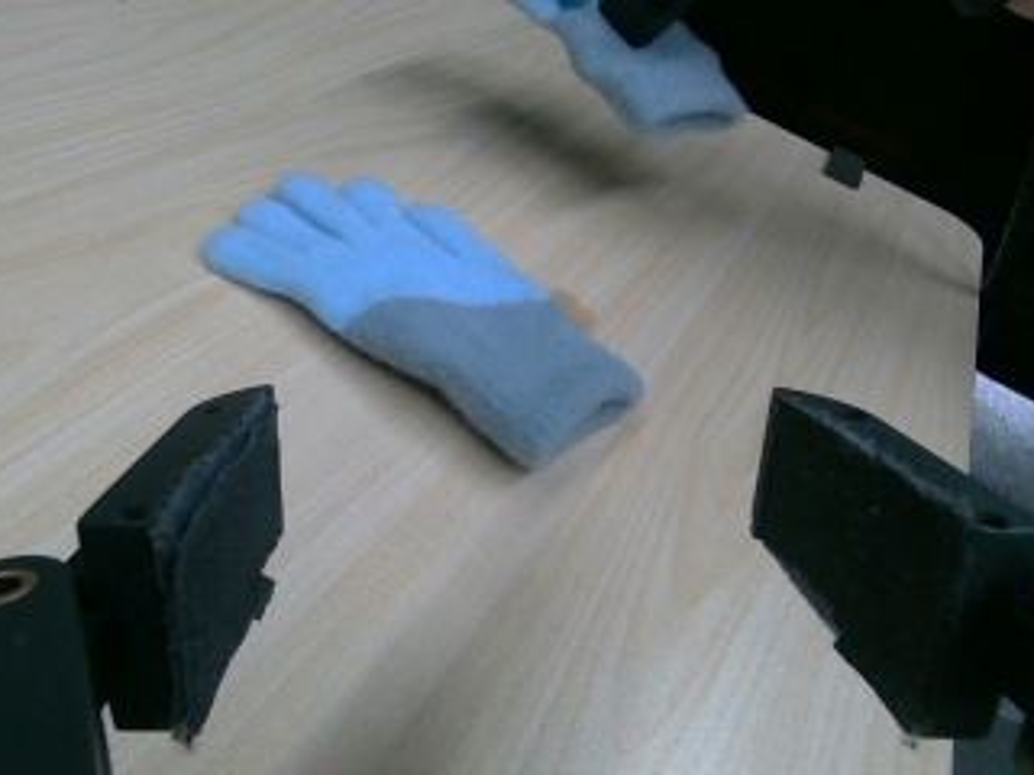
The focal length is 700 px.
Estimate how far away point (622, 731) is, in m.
0.146
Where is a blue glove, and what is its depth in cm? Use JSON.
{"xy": [386, 266], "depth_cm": 21.5}
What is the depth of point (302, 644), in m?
0.142
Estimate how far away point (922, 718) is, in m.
0.071
